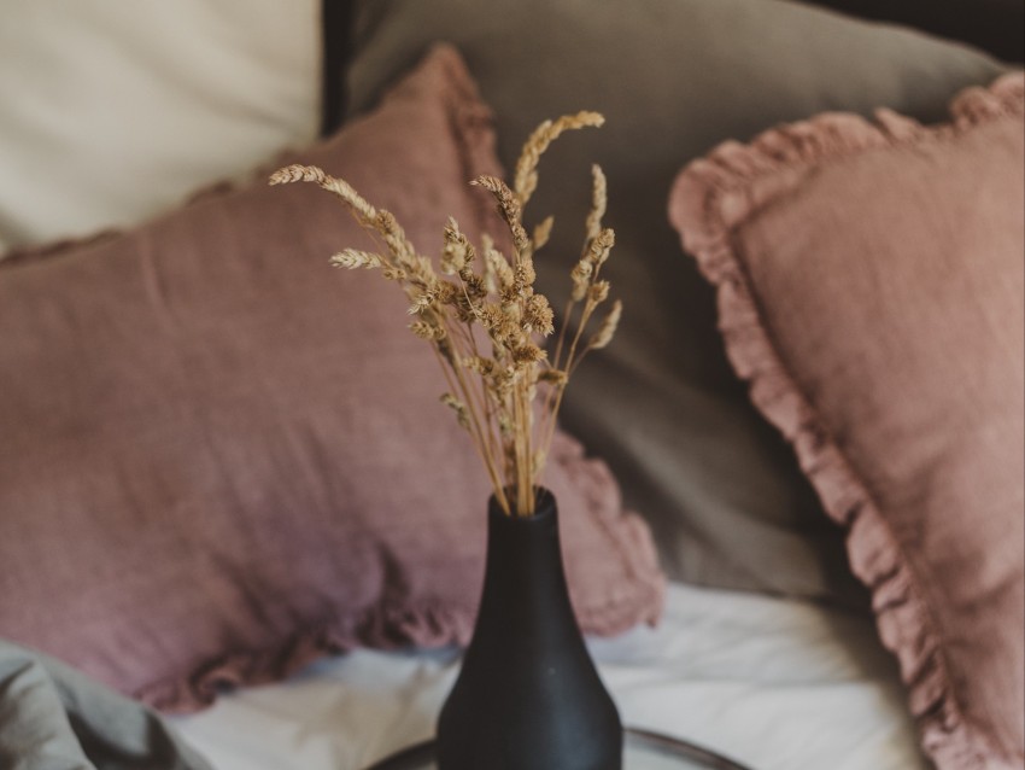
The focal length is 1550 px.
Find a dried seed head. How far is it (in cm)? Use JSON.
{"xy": [542, 145], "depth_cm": 69.7}
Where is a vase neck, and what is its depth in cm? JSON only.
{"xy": [526, 573], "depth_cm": 75.2}
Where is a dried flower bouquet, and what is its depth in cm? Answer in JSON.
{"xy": [495, 311], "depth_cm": 67.5}
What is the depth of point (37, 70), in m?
1.077
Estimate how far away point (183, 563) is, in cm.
91.4
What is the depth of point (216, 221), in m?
0.971
